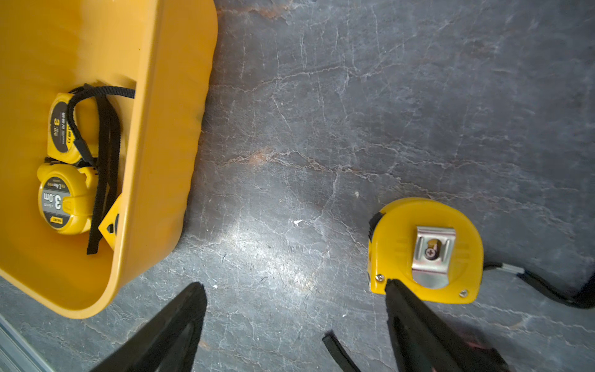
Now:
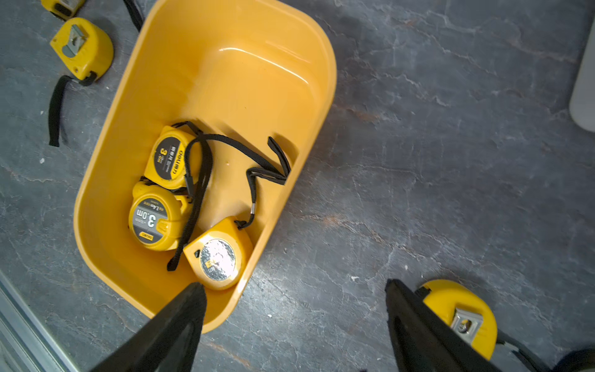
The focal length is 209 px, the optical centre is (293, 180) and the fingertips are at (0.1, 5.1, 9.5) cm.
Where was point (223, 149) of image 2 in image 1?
[127, 106]
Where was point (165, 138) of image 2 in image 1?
[55, 105]
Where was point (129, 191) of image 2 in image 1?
[33, 176]
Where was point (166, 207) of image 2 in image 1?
[67, 183]
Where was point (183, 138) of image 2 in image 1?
[68, 99]
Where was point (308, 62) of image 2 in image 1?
out of view
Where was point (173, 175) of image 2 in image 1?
[68, 145]
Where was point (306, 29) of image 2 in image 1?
out of view
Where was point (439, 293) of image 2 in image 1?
[394, 213]
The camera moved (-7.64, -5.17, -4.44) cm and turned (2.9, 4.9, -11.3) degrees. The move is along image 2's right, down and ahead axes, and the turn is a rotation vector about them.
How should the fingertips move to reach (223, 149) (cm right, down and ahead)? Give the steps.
Same point in image 1: (127, 106)
Lens distortion: small
Corrected for the turn = (127, 106) rotated by (-2.9, -4.9, 11.3) degrees = (118, 79)
Shift in x = 118 - 223 = -105 px
Pixels from centre = 118 - 293 = -175 px
Depth = (focal length * move right - pixels from centre * move ahead) / shift = (209 * (-7.64) - (-175) * (-4.44)) / (-105) = (-1596.76 - 777) / (-105) = -2373.76 / (-105) = 22.6 cm
Right of the camera ≈ -7.6 cm
Down from the camera ≈ -3.1 cm
Offset = (right, down, depth) - fingertips = (-7.6, -3.1, 22.6) - (0.1, 5.1, 9.5) = (-7.7, -8.2, 13.1) cm
Between the fingers? no
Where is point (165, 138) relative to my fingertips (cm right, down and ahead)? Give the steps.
Same point in image 1: (55, 105)
Lens distortion: small
Corrected for the turn = (55, 105) rotated by (-2.9, -4.9, 11.3) degrees = (37, 59)
Shift in x = 37 - 165 = -128 px
Pixels from centre = 37 - 293 = -256 px
Depth = (focal length * move right - pixels from centre * move ahead) / shift = (209 * (-7.64) - (-256) * (-4.44)) / (-128) = (-1596.76 - 1136.64) / (-128) = -2733.4 / (-128) = 21.4 cm
Right of the camera ≈ -13.1 cm
Down from the camera ≈ -4.0 cm
Offset = (right, down, depth) - fingertips = (-13.1, -4.0, 21.4) - (0.1, 5.1, 9.5) = (-13.2, -9.1, 11.9) cm
Between the fingers? no
